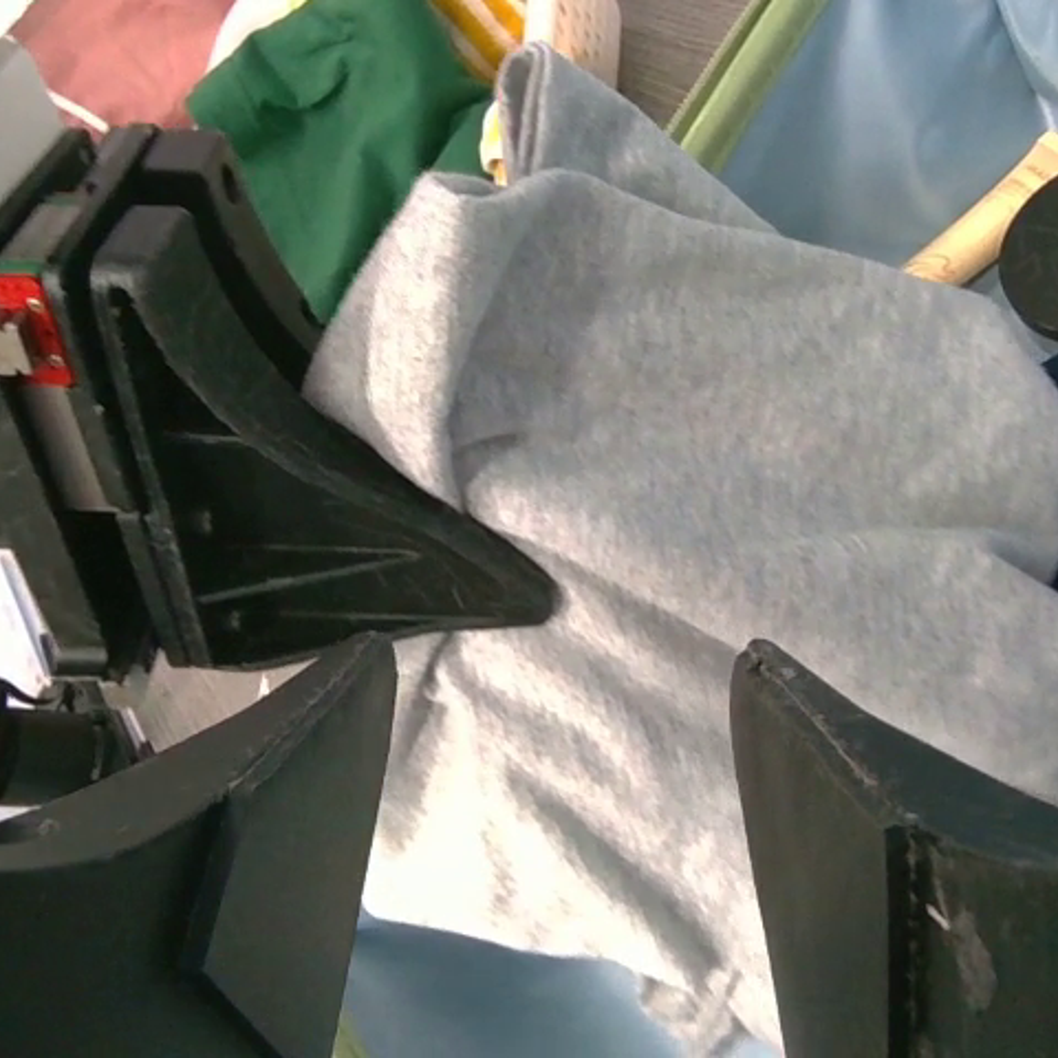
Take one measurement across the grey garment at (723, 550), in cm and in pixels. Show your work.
Actual span ≈ 20.3 cm
Endpoints: (500, 942), (885, 266)
Span in pixels = √((885 − 500)² + (942 − 266)²) = 778 px
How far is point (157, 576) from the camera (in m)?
0.187
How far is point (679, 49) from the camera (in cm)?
46.9
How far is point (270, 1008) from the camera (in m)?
0.091
